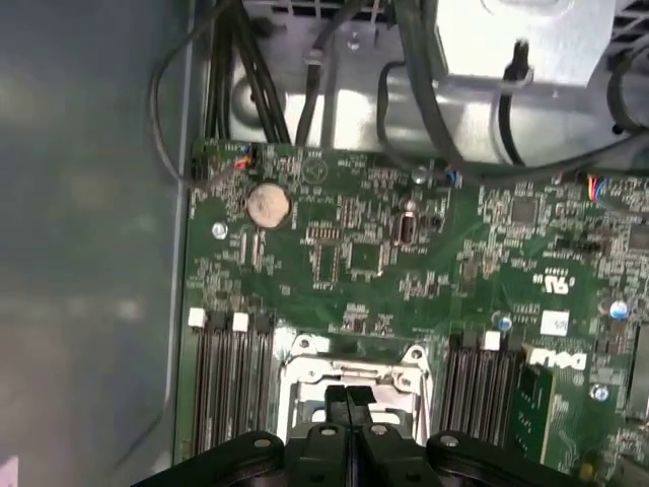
The camera sees point <255, 457> at a depth of 0.098 m.
Of point <23, 282> and point <501, 190>, the one with the larger depth is point <501, 190>.
The distance of point <23, 282> from point <255, 457> is about 0.070 m.
Of point <18, 138> and point <351, 159>, the one nearer the lens is point <18, 138>.
The distance from the camera to point <591, 311> comes out to 0.197 m.
Point <404, 362> appears at a camera distance of 0.201 m.
